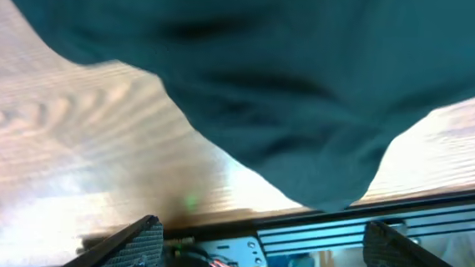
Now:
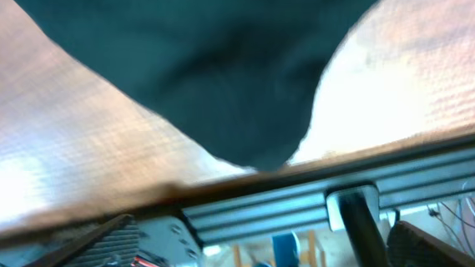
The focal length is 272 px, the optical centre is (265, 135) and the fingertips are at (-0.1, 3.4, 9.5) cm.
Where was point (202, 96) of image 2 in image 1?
[291, 163]
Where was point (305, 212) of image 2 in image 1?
[348, 236]
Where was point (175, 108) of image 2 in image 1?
[269, 168]
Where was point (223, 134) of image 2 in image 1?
[302, 188]
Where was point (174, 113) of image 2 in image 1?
[267, 171]
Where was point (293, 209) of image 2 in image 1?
[340, 234]
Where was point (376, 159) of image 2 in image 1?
[405, 202]
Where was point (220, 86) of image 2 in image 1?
[305, 158]
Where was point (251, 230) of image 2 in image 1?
[306, 246]
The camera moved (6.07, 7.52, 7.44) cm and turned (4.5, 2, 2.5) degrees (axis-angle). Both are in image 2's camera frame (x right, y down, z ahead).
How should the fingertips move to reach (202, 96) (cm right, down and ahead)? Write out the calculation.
Match in image 1: (291, 163)
Lens distortion: small
With the camera's turn undone = (291, 163) rotated by (-4.5, -2, -2.5) degrees = (283, 184)
Parallax in y = 184 - 96 = 88 px
Pixels from centre = 184 - 135 = 49 px
Depth = (focal length × move down - pixels from centre × move ahead) / parallax = (272 × 7.52 - 49 × 7.44) / 88 = (2045.44 - 364.56) / 88 = 1680.88 / 88 = 19.1 cm
Right of the camera = (x - centre x) × depth / focal length = (202 - 265) × 19.1 / 272 = -4.4 cm
Down from the camera = (y - centre y) × depth / focal length = (96 - 135) × 19.1 / 272 = -2.7 cm
From the fingertips = (right, down, depth) - fingertips = (-4.4, -2.7, 19.1) - (-0.1, 3.4, 9.5) = (-4.3, -6.1, 9.6) cm
Would closing now pinch that exact spot? no
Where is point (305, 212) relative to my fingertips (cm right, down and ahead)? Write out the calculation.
Match in image 1: (348, 236)
Lens distortion: small
With the camera's turn undone = (348, 236) rotated by (-4.5, -2, -2.5) degrees = (345, 256)
Parallax in y = 256 - 212 = 44 px
Pixels from centre = 256 - 135 = 121 px
Depth = (focal length × move down - pixels from centre × move ahead) / parallax = (272 × 7.52 - 121 × 7.44) / 44 = (2045.44 - 900.24) / 44 = 1145.2 / 44 = 26.0 cm
Right of the camera = (x - centre x) × depth / focal length = (305 - 265) × 26.0 / 272 = 3.8 cm
Down from the camera = (y - centre y) × depth / focal length = (212 - 135) × 26.0 / 272 = 7.4 cm
From the fingertips = (right, down, depth) - fingertips = (3.8, 7.4, 26.0) - (-0.1, 3.4, 9.5) = (3.9, 4.0, 16.5) cm
Would closing now pinch that exact spot? no
